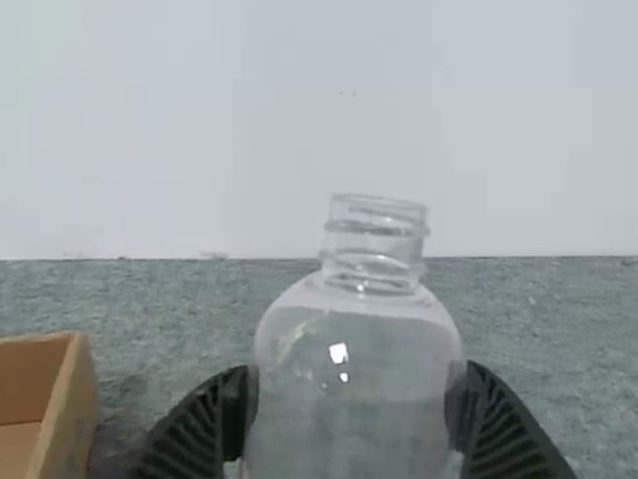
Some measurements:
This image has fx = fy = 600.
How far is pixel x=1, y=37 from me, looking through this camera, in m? It's 0.341 metres away.
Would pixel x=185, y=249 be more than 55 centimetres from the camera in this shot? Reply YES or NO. NO.
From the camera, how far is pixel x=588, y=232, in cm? That's 40.7 centimetres.
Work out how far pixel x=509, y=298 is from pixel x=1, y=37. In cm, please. roughly 32.1 centimetres
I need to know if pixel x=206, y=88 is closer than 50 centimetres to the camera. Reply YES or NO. YES.
